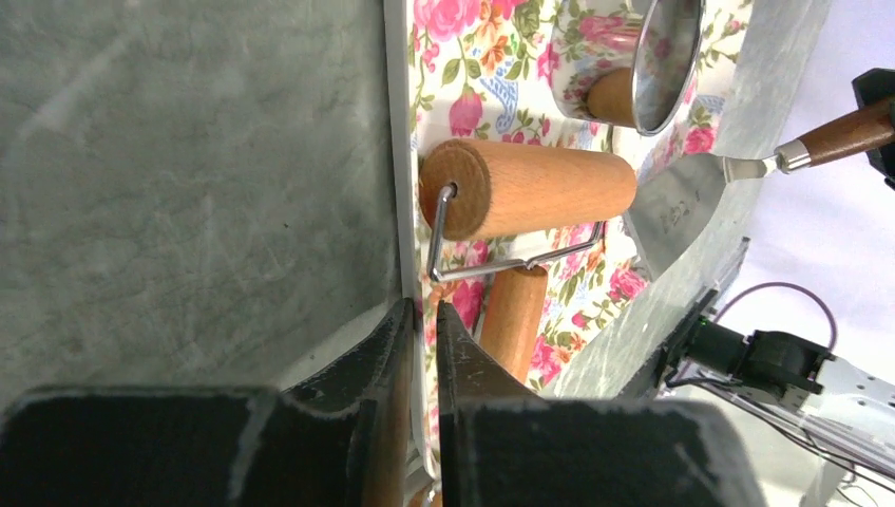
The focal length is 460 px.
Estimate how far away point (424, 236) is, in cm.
15.0
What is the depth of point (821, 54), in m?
0.647
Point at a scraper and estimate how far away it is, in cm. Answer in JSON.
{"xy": [669, 213], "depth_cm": 29.4}
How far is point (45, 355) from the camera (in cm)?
9.1
